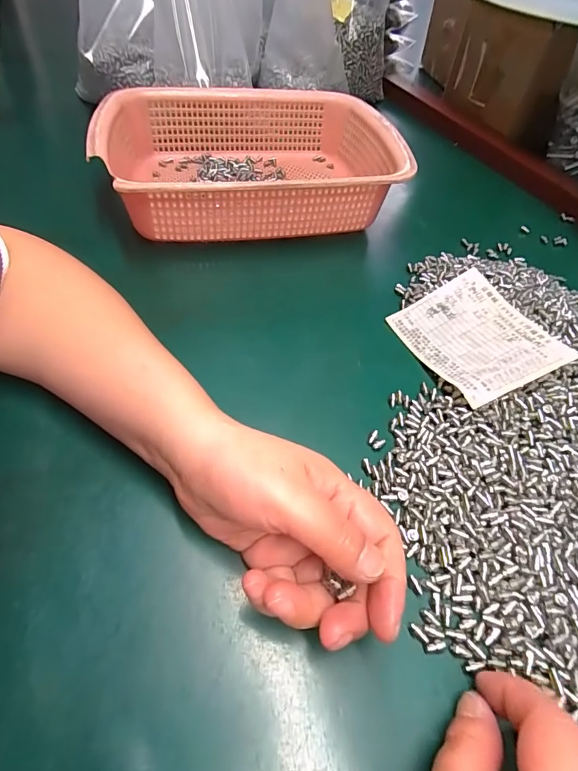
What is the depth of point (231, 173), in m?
0.409
